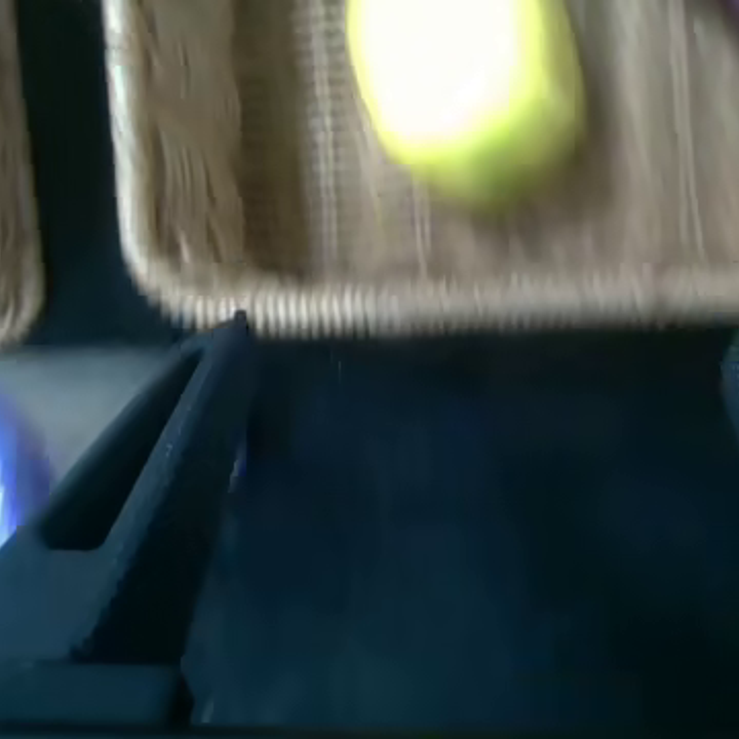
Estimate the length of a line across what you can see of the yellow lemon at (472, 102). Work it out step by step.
Physical size ≈ 6.0 cm
Opposite edges: (366, 102), (584, 102)
Size in the image = 584 - 366 = 218 px
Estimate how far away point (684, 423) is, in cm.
22.5
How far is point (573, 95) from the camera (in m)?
0.18
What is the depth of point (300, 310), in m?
0.17
